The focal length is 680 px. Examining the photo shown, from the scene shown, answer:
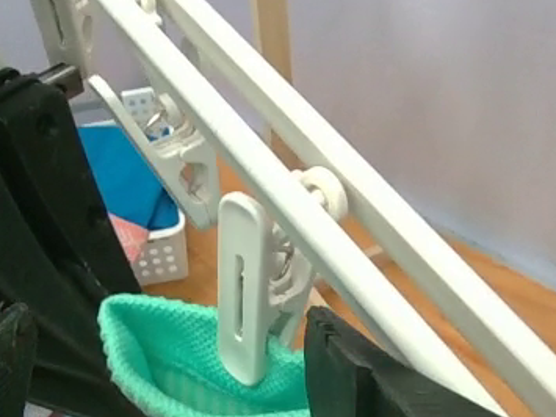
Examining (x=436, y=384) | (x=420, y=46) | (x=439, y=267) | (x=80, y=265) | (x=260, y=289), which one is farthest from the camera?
(x=420, y=46)

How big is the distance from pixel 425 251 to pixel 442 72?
1.917 ft

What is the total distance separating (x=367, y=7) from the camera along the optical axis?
27.56 inches

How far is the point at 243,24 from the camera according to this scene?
2.776 ft

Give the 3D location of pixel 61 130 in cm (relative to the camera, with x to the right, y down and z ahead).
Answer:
(-6.5, -2.3, 19.7)

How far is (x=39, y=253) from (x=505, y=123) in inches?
21.62

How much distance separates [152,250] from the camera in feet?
2.26

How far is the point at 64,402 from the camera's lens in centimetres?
21.7

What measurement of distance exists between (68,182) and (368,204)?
106 millimetres

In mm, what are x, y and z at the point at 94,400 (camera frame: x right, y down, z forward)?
(-60, 63, 214)

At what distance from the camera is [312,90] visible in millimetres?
823

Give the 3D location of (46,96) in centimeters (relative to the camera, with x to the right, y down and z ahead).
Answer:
(-6.8, -3.3, 19.3)

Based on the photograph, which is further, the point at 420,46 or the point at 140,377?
the point at 420,46

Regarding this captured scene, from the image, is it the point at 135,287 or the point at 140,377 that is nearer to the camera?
the point at 140,377

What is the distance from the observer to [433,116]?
71.3 centimetres

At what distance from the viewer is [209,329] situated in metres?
0.17

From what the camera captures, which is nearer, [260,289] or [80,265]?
[260,289]

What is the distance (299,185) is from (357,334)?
0.03 metres

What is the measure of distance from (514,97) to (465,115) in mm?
58

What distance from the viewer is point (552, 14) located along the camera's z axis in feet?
1.88

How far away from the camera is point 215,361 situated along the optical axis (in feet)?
0.56

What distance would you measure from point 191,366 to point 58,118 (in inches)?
3.28

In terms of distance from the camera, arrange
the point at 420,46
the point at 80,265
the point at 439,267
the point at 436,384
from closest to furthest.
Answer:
the point at 436,384 < the point at 439,267 < the point at 80,265 < the point at 420,46
